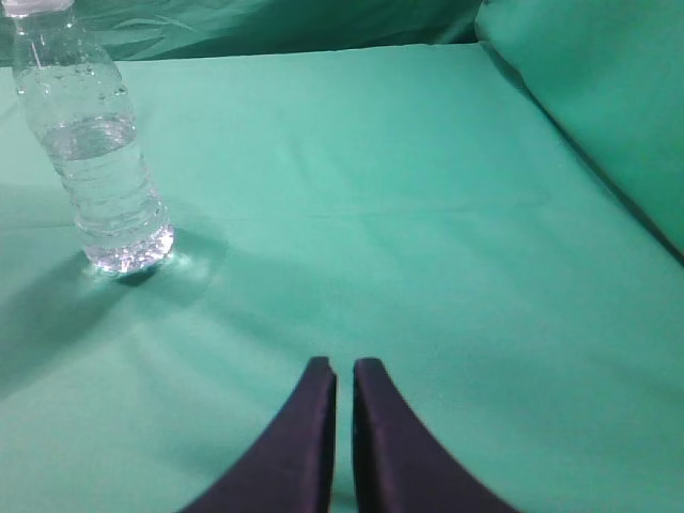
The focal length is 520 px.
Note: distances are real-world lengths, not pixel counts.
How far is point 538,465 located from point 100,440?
0.664 ft

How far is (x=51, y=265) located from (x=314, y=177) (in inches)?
7.73

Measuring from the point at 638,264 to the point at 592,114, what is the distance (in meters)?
0.137

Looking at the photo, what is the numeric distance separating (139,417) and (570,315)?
234 millimetres

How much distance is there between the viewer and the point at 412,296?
0.315 m

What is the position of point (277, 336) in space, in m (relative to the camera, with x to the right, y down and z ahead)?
(-0.038, 0.056, 0.296)

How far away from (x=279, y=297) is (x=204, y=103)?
30.0 centimetres

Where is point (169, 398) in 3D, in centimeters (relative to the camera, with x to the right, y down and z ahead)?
(-8.9, 8.2, 26.9)

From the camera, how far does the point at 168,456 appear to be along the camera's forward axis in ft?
0.803

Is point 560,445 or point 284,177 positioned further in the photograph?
point 284,177

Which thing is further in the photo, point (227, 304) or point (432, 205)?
point (432, 205)

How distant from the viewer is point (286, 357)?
0.285 meters

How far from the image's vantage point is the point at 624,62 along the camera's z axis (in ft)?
1.198

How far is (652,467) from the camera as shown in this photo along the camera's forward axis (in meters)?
0.227

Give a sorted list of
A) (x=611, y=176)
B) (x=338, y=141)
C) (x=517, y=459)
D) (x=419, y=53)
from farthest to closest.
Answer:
(x=419, y=53) → (x=338, y=141) → (x=611, y=176) → (x=517, y=459)

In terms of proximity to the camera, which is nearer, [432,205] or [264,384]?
[264,384]

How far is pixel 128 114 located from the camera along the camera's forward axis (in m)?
0.295

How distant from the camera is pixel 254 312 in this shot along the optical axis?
31.2 centimetres

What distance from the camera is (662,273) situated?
1.035 ft

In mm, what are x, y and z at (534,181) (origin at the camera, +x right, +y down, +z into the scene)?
(145, -43, 400)

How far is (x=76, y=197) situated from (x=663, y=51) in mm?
365

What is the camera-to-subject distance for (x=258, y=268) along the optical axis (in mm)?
342

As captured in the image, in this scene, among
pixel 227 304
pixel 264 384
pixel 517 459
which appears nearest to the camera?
pixel 517 459
